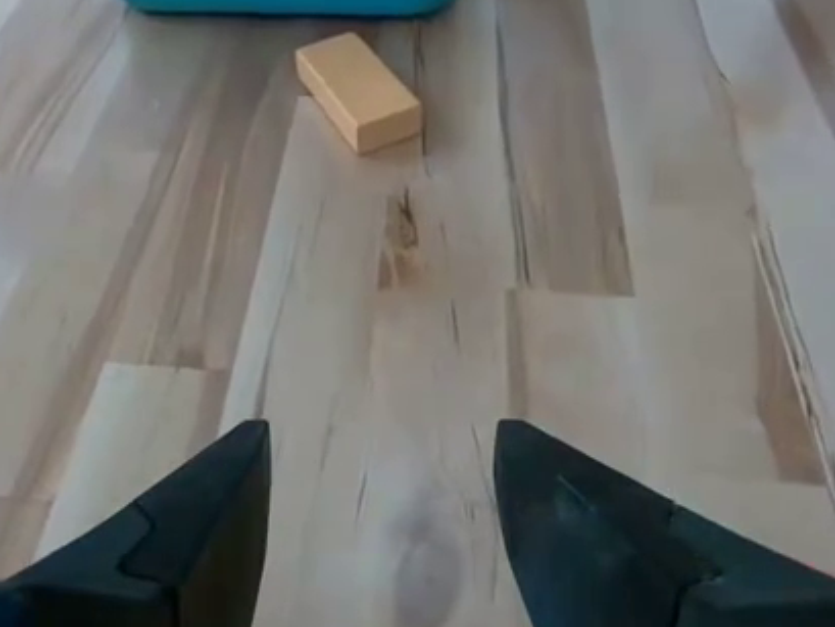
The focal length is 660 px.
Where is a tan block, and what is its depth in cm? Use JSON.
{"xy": [358, 90], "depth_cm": 27.3}
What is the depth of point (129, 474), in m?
0.198
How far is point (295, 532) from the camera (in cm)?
18.6
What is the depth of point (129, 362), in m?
0.221
